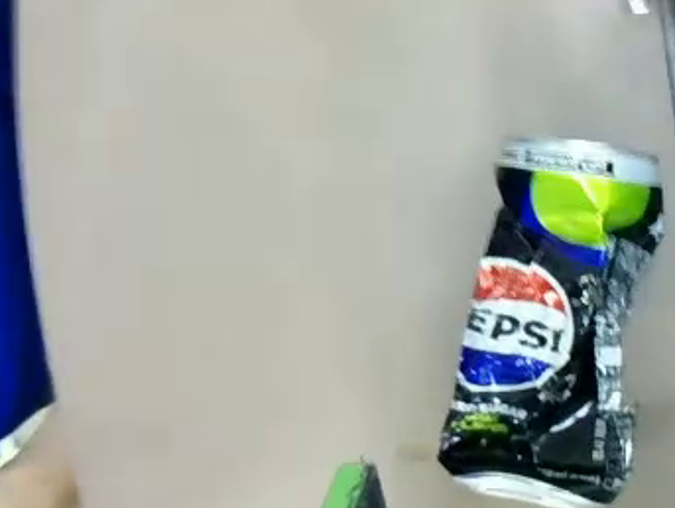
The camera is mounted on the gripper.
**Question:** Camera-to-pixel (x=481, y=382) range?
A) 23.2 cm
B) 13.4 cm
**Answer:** A

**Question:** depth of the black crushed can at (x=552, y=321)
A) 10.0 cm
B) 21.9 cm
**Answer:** B

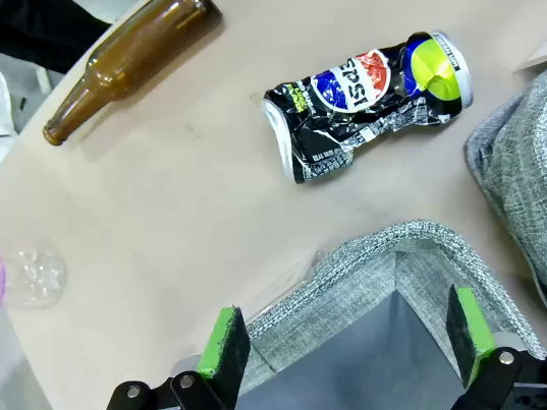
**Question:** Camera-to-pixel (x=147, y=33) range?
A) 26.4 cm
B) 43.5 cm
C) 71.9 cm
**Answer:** A

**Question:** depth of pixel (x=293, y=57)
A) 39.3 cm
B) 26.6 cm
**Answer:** B

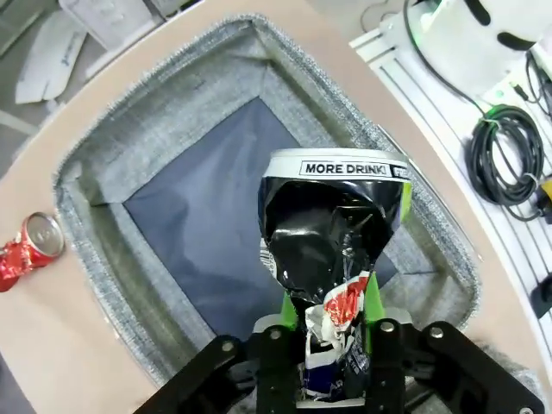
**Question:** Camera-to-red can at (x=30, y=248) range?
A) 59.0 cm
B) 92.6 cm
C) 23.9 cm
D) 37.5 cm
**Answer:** C

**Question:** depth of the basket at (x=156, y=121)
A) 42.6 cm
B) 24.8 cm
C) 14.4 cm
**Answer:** B

